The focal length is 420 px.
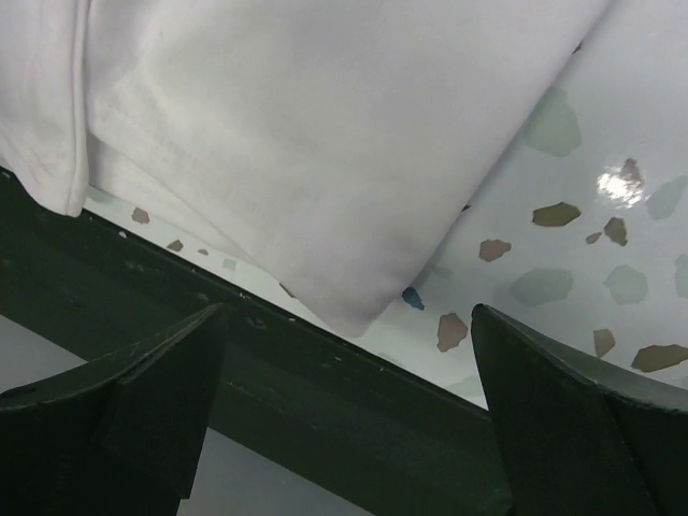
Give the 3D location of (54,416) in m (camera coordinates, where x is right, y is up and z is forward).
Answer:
(-0.045, -0.023, 0.063)

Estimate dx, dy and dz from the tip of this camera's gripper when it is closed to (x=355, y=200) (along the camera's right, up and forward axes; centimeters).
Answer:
(0.2, 4.1, 0.5)

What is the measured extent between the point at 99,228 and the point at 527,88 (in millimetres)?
194

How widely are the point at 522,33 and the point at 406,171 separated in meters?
0.05

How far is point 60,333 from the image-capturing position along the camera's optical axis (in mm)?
253

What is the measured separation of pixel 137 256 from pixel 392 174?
13.5 cm

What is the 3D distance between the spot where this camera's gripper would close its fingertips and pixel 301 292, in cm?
4.1

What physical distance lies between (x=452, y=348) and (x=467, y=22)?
0.12 meters

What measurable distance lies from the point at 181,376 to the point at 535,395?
88mm

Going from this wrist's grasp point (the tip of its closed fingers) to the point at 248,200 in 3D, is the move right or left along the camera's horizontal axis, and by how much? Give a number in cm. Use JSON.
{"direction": "left", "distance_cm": 4.0}

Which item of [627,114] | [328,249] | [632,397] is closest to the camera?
[632,397]

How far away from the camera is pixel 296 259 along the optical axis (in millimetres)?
176

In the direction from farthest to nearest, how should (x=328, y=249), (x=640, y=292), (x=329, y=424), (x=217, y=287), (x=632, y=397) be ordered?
(x=329, y=424) > (x=217, y=287) > (x=328, y=249) > (x=640, y=292) > (x=632, y=397)

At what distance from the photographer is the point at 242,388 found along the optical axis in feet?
0.74

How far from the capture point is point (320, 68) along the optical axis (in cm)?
13.4

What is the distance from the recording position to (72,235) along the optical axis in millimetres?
210

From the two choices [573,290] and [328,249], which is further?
[328,249]

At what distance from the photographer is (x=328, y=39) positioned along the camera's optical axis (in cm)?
12.8

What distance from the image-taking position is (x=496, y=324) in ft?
0.41

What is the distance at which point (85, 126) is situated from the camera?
17.6cm

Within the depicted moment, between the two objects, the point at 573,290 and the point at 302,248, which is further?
the point at 302,248

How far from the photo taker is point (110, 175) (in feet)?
0.61

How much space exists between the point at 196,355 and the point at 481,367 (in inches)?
3.53

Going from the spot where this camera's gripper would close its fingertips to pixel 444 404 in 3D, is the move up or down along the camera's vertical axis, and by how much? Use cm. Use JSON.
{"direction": "down", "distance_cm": 4.6}

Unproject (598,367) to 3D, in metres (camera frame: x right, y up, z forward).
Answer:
(0.052, -0.022, 0.089)

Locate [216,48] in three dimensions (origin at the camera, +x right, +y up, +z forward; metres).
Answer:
(-0.046, 0.072, 0.141)
